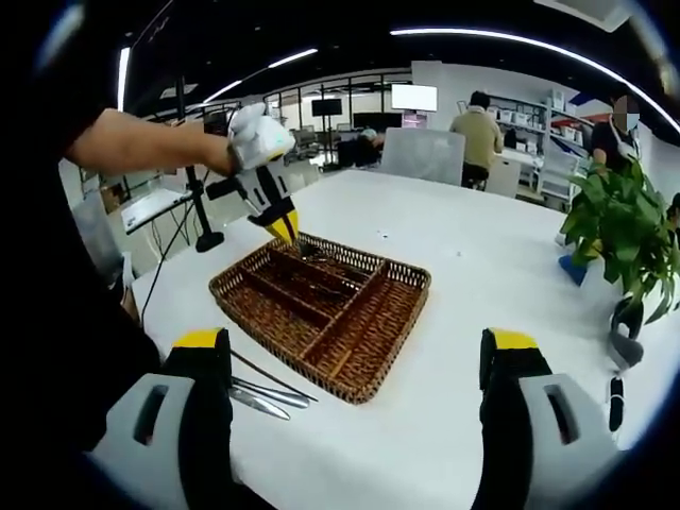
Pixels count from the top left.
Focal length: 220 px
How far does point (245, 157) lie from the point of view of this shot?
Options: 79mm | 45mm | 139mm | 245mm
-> 245mm
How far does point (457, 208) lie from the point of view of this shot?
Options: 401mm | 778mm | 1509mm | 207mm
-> 778mm
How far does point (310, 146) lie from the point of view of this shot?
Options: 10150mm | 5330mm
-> 5330mm
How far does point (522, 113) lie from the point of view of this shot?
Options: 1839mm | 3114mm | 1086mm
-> 3114mm
